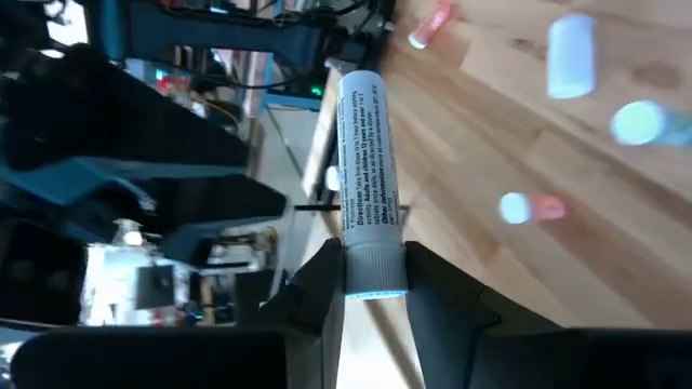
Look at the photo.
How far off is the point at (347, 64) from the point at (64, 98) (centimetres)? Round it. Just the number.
55

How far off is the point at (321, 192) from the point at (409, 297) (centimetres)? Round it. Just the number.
70

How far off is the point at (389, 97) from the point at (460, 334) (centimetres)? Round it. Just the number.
54

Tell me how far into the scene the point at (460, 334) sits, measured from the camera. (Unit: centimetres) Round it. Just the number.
7

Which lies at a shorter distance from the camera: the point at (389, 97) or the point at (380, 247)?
point at (380, 247)

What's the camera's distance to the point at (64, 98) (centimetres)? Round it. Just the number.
14

